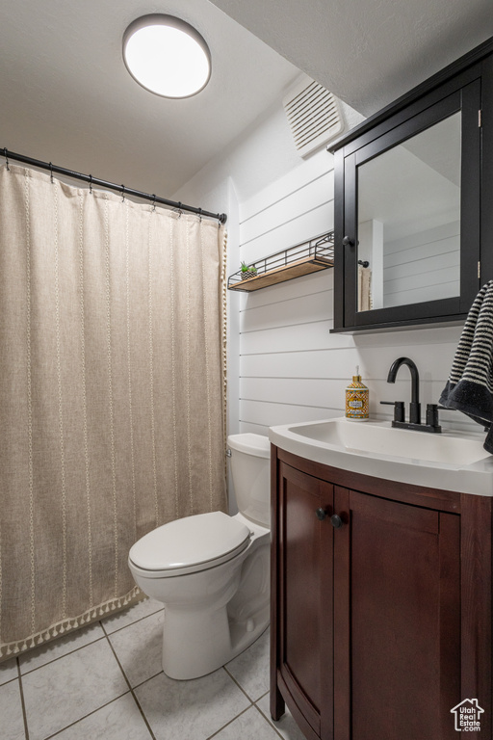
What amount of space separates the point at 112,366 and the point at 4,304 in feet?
1.62

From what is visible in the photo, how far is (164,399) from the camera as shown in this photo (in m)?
1.80

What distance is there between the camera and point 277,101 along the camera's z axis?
1729 mm

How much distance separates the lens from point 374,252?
1210 mm

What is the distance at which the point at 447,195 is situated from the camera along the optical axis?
1.01 metres

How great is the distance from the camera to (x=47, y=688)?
1.24 metres

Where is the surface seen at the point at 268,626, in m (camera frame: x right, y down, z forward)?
(0.10, 1.14, 1.52)

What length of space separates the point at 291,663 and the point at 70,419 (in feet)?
4.08

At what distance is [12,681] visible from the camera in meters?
1.28

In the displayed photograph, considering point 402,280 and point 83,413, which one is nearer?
point 402,280

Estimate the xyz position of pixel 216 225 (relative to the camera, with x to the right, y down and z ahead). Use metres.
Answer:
(-0.18, -0.85, 2.02)

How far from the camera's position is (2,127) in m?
1.88

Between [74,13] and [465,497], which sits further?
[74,13]

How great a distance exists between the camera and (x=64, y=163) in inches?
87.5

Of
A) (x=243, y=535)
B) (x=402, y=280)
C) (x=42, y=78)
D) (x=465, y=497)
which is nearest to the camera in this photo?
(x=465, y=497)

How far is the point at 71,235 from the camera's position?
5.12 feet

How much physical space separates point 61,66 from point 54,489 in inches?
73.9

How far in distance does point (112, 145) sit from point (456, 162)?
6.28 ft

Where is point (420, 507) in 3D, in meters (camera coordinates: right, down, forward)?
(0.34, 0.27, 0.66)

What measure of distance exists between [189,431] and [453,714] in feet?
4.82

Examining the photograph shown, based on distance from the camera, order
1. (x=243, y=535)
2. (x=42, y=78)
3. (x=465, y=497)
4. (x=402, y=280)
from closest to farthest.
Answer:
(x=465, y=497), (x=402, y=280), (x=243, y=535), (x=42, y=78)

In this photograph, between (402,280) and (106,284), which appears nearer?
(402,280)

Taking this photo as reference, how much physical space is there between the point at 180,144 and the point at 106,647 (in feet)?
8.52
